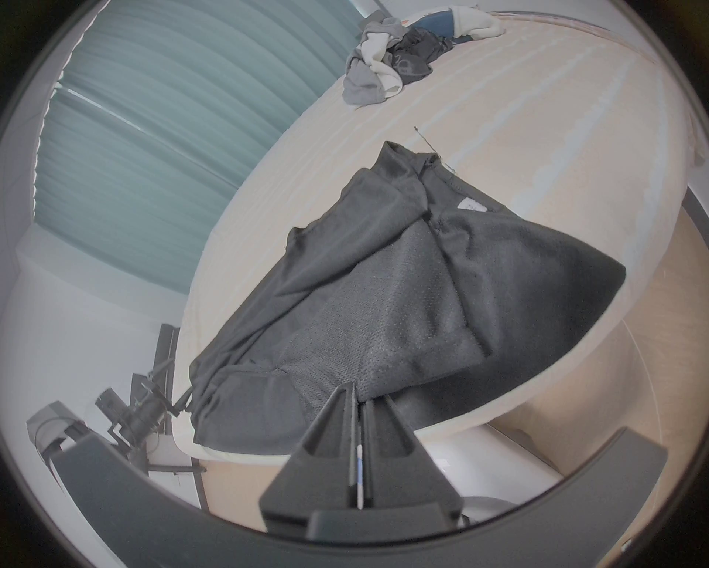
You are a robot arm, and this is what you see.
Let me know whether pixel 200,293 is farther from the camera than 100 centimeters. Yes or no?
no
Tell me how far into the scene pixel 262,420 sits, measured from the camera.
15.9 centimeters
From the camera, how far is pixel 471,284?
9.7 centimeters
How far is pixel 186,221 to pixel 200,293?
139.8 centimeters
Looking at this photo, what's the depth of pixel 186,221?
140.1 centimeters
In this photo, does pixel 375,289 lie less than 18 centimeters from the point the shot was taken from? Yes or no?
yes
